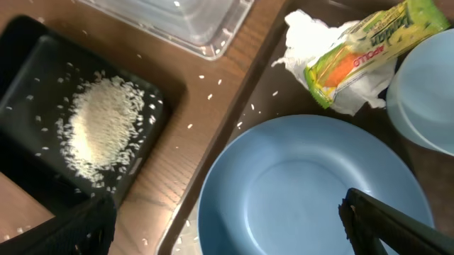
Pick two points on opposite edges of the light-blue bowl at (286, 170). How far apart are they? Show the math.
True size ≈ 19.7 cm
Opposite edges: (203, 185), (418, 185)
Apparent size = 418 − 203 = 215 px
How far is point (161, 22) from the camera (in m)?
0.290
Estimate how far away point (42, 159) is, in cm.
31.4
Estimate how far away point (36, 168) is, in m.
0.312
